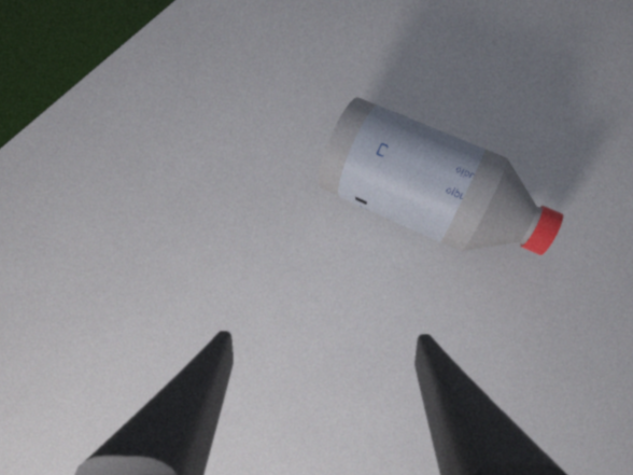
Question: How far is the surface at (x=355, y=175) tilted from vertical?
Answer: around 36 degrees

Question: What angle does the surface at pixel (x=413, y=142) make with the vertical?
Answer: around 86 degrees

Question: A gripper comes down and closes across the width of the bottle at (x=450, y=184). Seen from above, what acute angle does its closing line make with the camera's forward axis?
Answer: around 27 degrees

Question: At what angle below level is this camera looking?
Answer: around 68 degrees

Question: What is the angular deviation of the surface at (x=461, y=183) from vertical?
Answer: around 72 degrees

